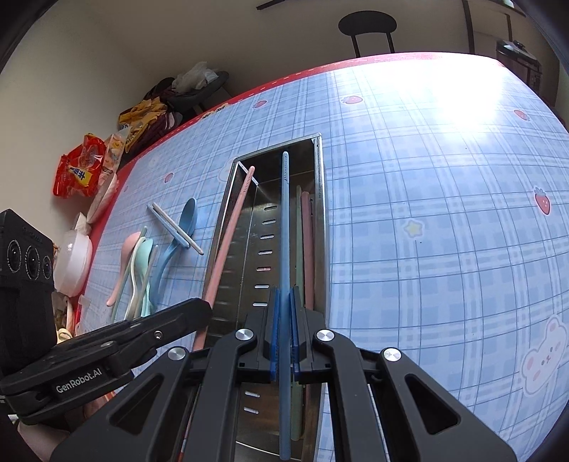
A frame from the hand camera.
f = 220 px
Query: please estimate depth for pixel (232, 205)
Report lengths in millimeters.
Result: Roughly 199 millimeters from the viewpoint.
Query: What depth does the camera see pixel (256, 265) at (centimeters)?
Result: Estimated at 19.9 centimeters.
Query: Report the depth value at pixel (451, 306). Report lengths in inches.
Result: Estimated at 4.5 inches.
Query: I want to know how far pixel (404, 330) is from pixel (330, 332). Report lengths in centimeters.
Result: That's roughly 8.2 centimeters.
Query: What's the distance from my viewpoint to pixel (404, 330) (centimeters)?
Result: Approximately 12.3 centimeters.
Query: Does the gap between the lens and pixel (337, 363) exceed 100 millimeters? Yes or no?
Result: No.
